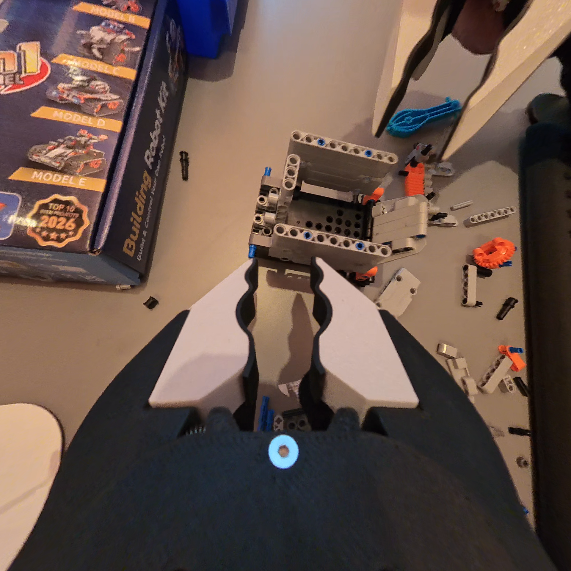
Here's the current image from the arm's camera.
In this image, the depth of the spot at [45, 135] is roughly 14 cm.
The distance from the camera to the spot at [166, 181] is 21 cm.
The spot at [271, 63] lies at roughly 25 cm from the camera.
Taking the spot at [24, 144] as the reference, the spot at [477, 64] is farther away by 15 cm.
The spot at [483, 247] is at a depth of 23 cm.
